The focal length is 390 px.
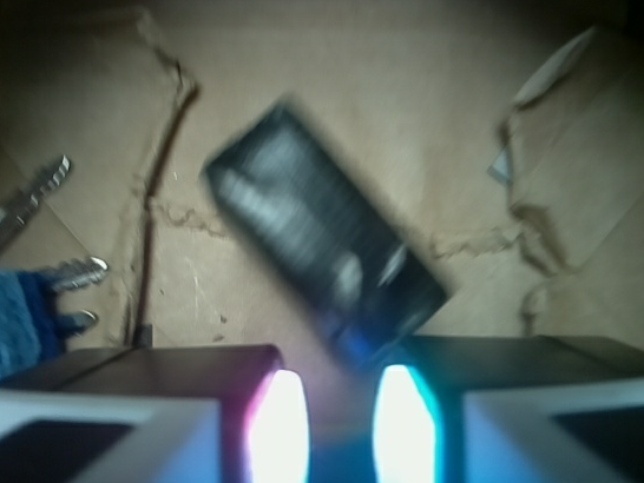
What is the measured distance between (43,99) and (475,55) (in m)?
0.132

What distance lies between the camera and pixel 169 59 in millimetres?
108

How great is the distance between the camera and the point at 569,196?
10.9 centimetres

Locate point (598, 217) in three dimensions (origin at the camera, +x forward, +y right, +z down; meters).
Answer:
(0.108, 0.079, -0.007)

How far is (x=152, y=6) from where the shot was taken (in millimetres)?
114

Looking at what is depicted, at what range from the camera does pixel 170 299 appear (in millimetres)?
99

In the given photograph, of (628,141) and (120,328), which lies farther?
(628,141)

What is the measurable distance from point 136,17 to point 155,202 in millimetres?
60

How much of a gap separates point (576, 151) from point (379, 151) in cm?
5.8

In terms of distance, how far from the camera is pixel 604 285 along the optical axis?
4.11 inches

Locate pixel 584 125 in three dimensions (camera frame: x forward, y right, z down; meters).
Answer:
(0.112, 0.078, -0.035)

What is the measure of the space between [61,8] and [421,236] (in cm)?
13.0

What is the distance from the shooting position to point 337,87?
0.377 feet

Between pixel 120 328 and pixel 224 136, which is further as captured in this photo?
pixel 224 136

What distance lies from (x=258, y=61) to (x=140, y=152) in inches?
1.73

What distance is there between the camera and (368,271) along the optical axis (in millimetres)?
78

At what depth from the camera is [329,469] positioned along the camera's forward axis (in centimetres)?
9.2

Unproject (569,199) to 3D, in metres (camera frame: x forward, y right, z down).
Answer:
(0.108, 0.070, -0.012)

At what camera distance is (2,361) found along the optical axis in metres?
0.071

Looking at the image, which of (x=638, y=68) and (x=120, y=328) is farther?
(x=638, y=68)
